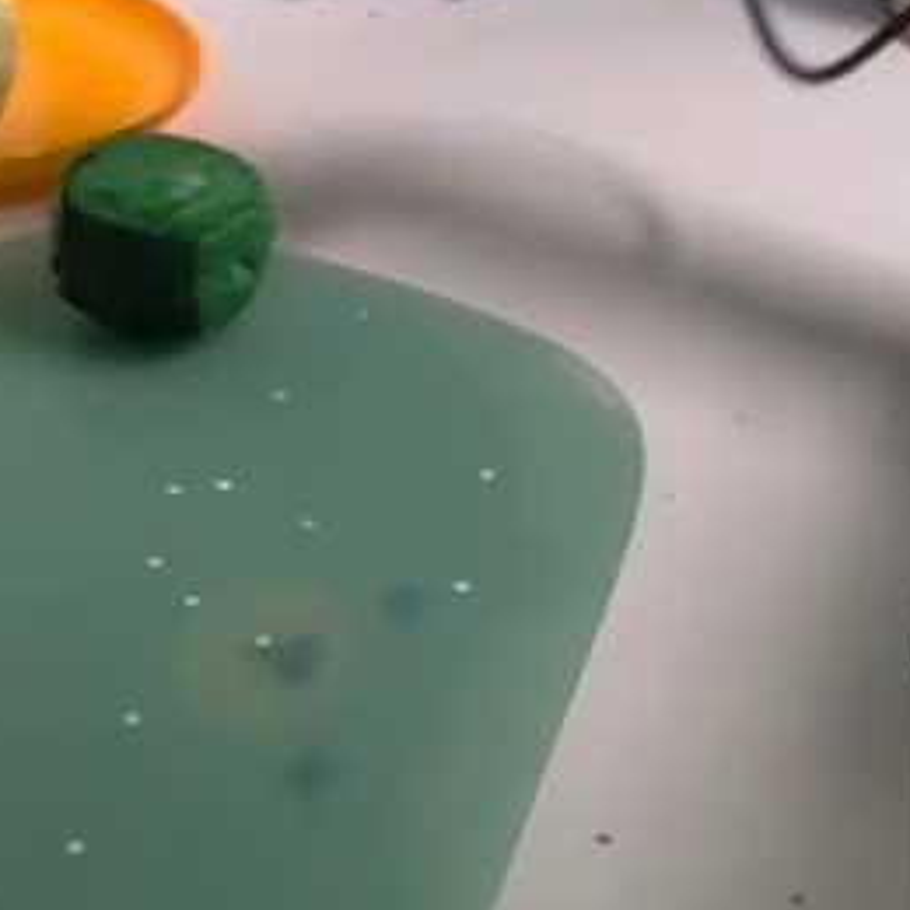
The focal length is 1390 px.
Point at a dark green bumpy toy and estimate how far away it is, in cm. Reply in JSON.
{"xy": [159, 215], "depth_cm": 34.0}
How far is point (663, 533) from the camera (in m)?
0.333
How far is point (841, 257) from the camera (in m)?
0.461
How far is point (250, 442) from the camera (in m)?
0.339
